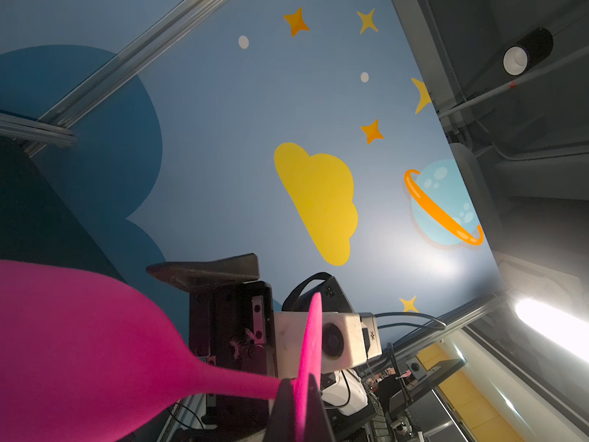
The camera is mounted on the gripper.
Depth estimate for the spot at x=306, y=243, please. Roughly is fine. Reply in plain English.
The spot at x=306, y=243 sits about 71 cm away.

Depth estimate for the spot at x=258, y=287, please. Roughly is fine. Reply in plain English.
The spot at x=258, y=287 sits about 20 cm away.

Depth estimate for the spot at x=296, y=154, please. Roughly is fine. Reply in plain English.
The spot at x=296, y=154 sits about 68 cm away.

